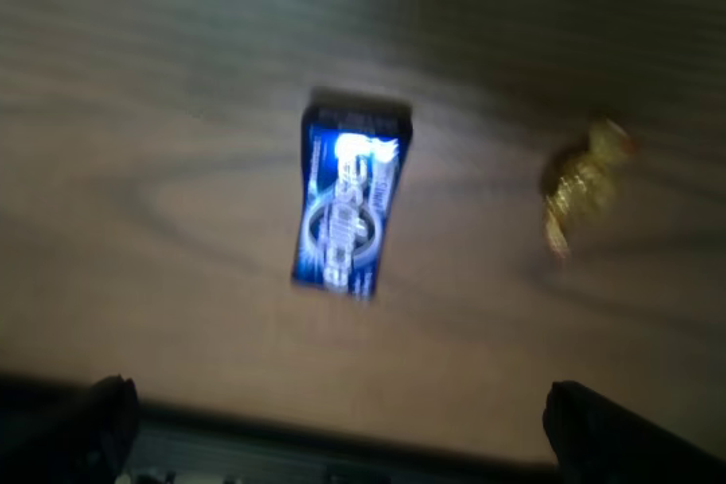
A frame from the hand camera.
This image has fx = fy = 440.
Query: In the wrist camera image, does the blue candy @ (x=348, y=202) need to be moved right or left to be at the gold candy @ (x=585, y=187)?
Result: right
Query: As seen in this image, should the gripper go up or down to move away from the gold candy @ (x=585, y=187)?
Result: down
